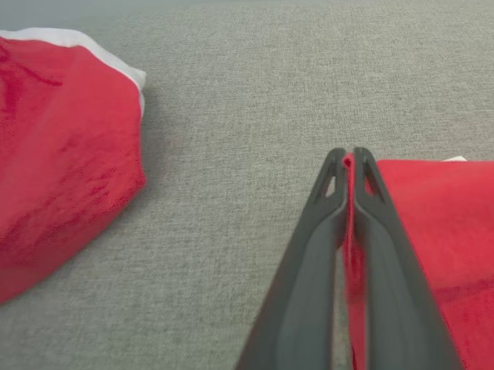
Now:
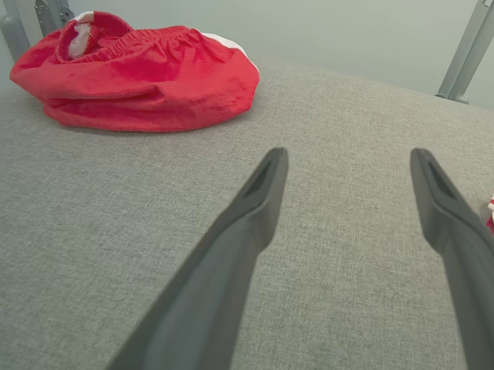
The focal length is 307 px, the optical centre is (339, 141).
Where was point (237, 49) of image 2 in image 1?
[79, 47]
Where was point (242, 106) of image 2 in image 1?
[123, 188]
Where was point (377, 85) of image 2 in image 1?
[378, 6]
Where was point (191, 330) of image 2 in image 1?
out of view
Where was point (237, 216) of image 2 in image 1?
moved
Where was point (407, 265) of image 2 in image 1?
out of view
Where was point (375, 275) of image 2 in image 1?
out of view
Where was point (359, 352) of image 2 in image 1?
out of view
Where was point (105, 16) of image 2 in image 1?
out of view
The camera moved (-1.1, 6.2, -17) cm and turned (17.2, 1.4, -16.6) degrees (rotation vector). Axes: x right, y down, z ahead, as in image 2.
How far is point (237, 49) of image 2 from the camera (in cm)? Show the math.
In image 1: (79, 47)
Lens distortion: too large to triangulate
Estimated depth: about 32.4 cm
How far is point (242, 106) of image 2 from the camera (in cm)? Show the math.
In image 1: (123, 188)
Lens distortion: small
Without the rotation = (123, 188) rotated by (-17.2, -1.4, 16.6) degrees = (79, 217)
Shift in x = 79 - 242 = -163 px
Pixels from centre = 79 - 339 = -260 px
Depth = (focal length * move right - pixels from centre * move ahead) / shift = (307 * (-1.1) - (-260) * (-17)) / (-163) = (-337.7 - 4420) / (-163) = -4757.7 / (-163) = 29.2 cm
